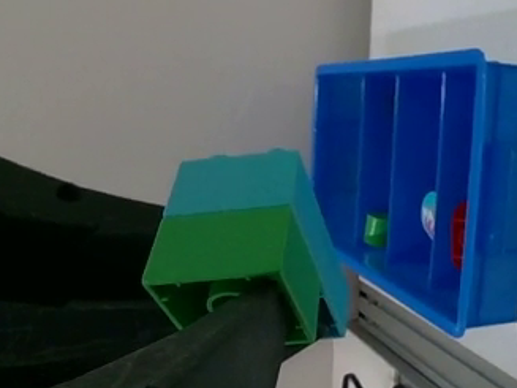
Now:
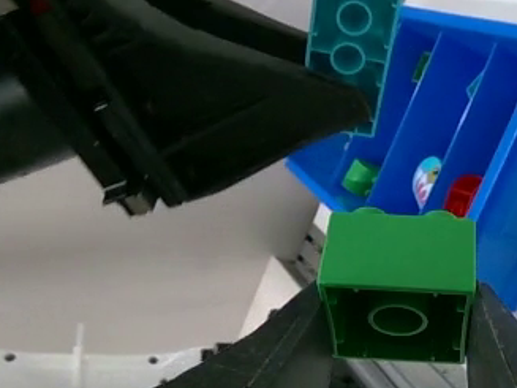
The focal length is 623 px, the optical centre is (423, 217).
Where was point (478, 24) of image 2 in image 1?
[419, 60]
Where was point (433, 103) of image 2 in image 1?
[415, 140]
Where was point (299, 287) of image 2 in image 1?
[365, 344]
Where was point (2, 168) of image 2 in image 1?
moved
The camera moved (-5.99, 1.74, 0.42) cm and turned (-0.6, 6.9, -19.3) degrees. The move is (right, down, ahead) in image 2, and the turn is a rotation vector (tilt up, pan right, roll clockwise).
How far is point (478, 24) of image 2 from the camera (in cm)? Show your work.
Same point in image 1: (419, 60)
Lens distortion: small
Without the rotation = (419, 60) rotated by (0.6, -6.9, 19.3) degrees = (399, 48)
Parallax in x = 399 − 478 = -79 px
Pixels from centre = 399 − 423 = -24 px
Depth = (focal length × move right − pixels from centre × move ahead) ÷ parallax = (623 × (-5.99) − (-24) × 0.42) ÷ (-79) = (-3731.77 − (-10.08)) ÷ (-79) = -3721.69 ÷ (-79) = 47.1 cm
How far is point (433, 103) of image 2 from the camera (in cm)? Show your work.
Same point in image 1: (415, 140)
Lens distortion: small
Without the rotation = (415, 140) rotated by (0.6, -6.9, 19.3) degrees = (368, 122)
Parallax in x = 368 − 433 = -65 px
Pixels from centre = 368 − 423 = -55 px
Depth = (focal length × move right − pixels from centre × move ahead) ÷ parallax = (623 × (-5.99) − (-55) × 0.42) ÷ (-65) = (-3731.77 − (-23.1)) ÷ (-65) = -3708.67 ÷ (-65) = 57.1 cm
